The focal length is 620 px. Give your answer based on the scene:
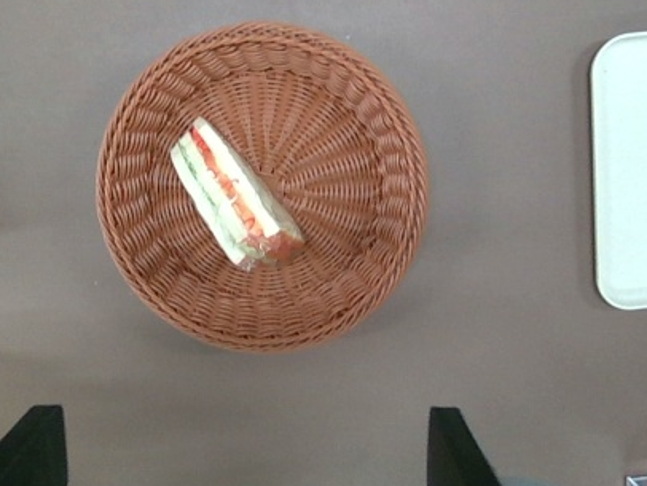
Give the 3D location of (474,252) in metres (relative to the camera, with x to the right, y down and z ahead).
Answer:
(0.147, 0.009, 0.616)

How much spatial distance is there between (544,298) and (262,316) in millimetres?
281

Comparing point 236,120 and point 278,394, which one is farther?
point 278,394

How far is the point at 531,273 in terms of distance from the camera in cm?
62.2

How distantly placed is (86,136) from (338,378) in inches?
13.64

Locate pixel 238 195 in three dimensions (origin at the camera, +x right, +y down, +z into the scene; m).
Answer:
(-0.069, -0.039, 0.494)

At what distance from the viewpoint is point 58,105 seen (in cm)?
57.2

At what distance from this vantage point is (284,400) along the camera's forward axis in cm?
64.3

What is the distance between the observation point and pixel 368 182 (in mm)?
581

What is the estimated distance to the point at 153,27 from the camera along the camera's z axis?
0.560 meters

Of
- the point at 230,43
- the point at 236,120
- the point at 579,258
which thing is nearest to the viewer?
the point at 230,43

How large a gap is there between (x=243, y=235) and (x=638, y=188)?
0.391 m

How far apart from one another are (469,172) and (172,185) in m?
0.284

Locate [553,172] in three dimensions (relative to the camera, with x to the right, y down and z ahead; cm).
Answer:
(22.1, -6.8, 60.1)

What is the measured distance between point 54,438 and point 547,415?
0.604 m

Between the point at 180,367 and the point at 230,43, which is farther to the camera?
the point at 180,367

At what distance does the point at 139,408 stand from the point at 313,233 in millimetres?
261

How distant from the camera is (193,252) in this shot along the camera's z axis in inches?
23.40

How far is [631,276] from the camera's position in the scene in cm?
62.3

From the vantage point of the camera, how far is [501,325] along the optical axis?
63.3 centimetres

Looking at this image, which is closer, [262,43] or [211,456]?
[262,43]

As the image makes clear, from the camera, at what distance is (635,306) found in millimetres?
626

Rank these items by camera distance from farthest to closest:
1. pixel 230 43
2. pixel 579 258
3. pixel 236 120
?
pixel 579 258, pixel 236 120, pixel 230 43
